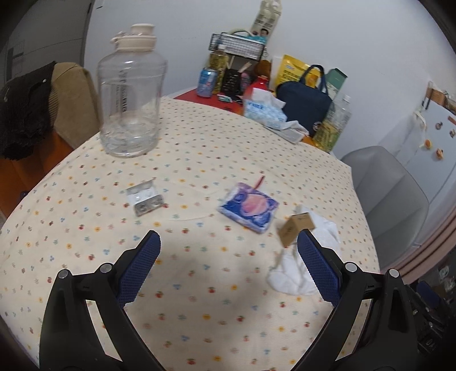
1. Would the robot find the blue wrapper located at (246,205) narrow enough for its fingers, which open to 5.9 inches? (Y/N)
Y
2. Destination is the blue wrapper. Moving the navy bag located at (307,104) there: closer to the camera or farther from the camera?
closer
3. Thinking about the small brown carton located at (299,222), would the navy bag located at (307,104) need to go farther away from the camera or closer to the camera to end up in the same spot?
closer
4. Image-space vertical direction needed to move the navy bag located at (307,104) onto the small brown carton located at (299,222): up or down?
down
5. To be horizontally centred in the wrist-camera photo, does the small brown carton located at (299,222) need to move right or left?
left
